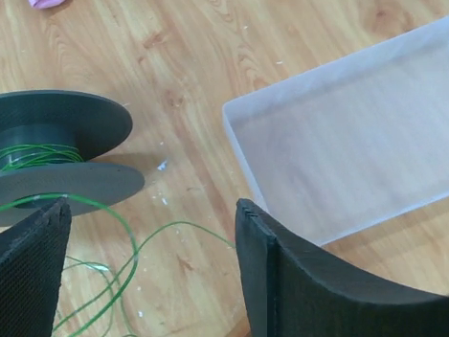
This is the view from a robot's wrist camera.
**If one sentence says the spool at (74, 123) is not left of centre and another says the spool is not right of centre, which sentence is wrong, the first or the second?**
The first.

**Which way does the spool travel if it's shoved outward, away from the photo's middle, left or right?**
Left.

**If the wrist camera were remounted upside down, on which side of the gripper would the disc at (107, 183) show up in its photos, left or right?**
Right.

